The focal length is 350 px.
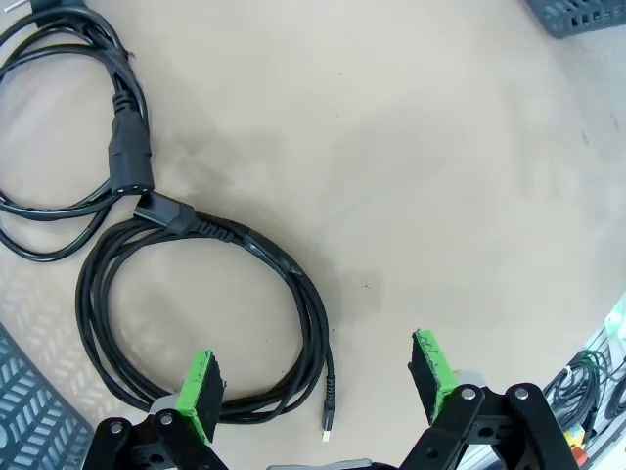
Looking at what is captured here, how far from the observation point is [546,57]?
0.699 ft

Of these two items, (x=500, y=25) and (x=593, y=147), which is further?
(x=593, y=147)

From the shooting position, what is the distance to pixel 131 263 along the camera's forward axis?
20.6 centimetres

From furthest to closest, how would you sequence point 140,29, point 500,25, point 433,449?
point 500,25
point 140,29
point 433,449

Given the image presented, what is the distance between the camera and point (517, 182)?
9.05 inches

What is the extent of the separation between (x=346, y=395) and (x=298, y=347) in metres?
0.057

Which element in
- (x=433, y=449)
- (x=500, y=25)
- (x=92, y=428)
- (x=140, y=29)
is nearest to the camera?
(x=433, y=449)

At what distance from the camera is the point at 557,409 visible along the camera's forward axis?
18.90 inches

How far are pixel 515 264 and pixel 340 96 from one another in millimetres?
181

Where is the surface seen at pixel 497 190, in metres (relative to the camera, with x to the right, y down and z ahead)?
(0.132, -0.035, 0.229)

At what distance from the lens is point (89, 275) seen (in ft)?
0.634

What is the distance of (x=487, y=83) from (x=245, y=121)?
0.554 ft

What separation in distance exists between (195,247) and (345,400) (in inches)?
6.16

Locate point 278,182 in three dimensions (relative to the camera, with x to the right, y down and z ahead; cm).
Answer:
(-2.0, -3.4, 20.9)

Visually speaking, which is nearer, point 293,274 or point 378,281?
point 293,274

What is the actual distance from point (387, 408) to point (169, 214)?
0.214m

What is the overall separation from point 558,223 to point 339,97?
0.204m

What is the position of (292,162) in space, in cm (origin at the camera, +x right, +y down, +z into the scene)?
(-1.2, -4.6, 20.7)

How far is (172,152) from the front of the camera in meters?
0.197

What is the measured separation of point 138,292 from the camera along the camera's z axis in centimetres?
21.1

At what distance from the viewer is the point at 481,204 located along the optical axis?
229mm

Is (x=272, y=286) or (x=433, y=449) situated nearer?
(x=433, y=449)

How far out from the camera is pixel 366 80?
20.3 cm
